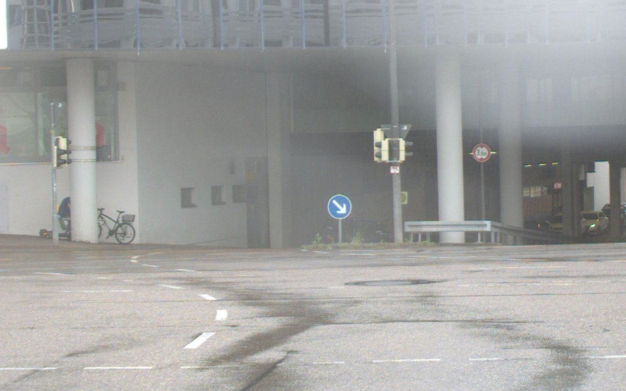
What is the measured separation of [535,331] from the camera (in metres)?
14.4

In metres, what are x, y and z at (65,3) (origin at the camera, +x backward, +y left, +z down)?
(-47.17, 6.85, -5.29)

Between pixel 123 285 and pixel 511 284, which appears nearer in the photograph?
pixel 511 284

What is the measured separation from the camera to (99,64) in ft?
166

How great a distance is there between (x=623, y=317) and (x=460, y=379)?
4.95 meters

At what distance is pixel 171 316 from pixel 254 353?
12.7ft

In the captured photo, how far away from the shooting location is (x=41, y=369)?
1253 cm

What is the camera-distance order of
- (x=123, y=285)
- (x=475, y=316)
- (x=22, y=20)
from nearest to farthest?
(x=475, y=316) → (x=123, y=285) → (x=22, y=20)

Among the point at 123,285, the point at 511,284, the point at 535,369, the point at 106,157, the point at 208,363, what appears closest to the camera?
the point at 535,369

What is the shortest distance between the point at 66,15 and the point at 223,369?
35.9m

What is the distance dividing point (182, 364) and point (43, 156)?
133ft

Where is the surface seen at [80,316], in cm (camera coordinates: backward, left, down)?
(-1700, 232, 120)

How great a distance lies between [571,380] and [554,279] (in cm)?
1092

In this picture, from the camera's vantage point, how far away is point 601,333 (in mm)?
14545

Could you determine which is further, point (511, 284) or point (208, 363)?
point (511, 284)

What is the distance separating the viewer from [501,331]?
14.4 metres

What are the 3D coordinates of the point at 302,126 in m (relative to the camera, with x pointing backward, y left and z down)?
(-63.53, 0.39, -2.57)

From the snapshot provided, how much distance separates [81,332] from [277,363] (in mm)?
3536

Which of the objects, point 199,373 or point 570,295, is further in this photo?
point 570,295

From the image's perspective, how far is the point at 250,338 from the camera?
14.6 meters

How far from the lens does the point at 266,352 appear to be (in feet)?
42.8

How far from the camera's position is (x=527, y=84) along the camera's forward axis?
59878 mm

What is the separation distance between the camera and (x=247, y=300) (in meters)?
19.7
